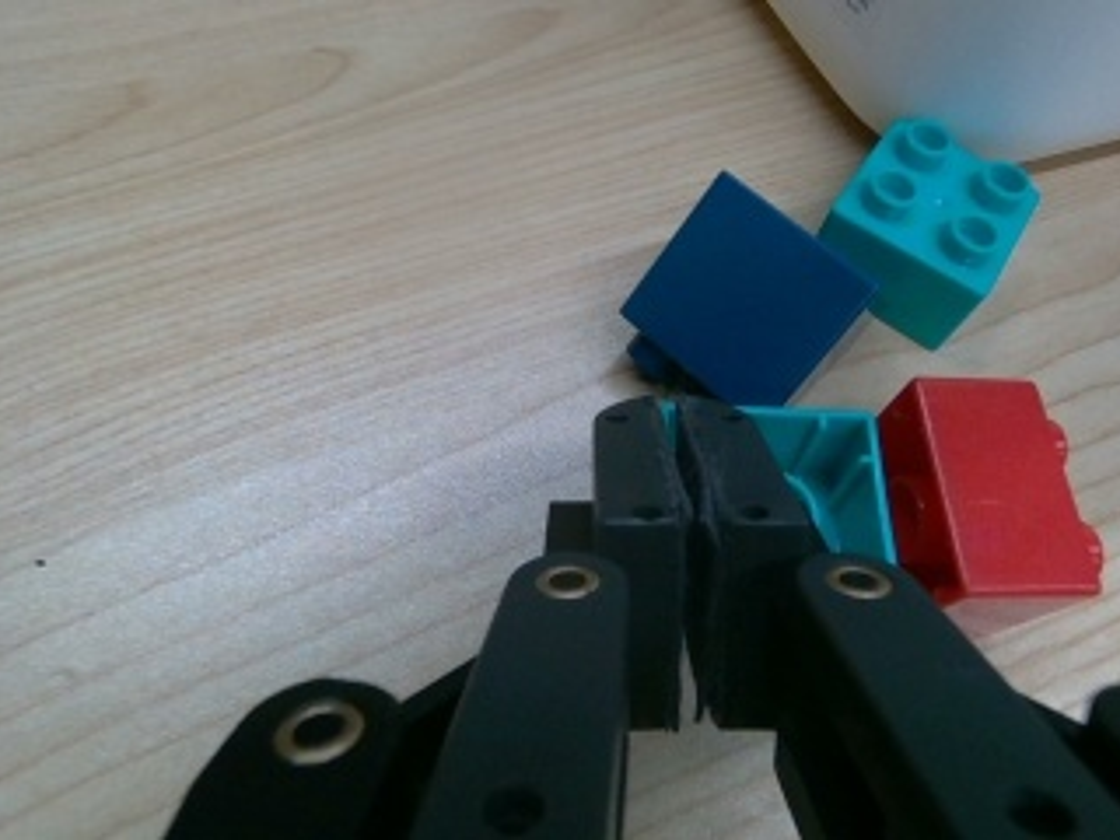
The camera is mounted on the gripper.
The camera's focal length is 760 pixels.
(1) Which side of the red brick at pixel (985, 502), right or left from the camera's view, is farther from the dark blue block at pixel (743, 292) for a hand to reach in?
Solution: right
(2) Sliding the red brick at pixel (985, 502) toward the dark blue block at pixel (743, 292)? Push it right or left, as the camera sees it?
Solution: left
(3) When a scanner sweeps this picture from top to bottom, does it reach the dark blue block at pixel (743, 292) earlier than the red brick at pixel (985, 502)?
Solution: yes
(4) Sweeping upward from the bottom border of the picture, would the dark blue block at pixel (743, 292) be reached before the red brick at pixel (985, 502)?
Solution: no
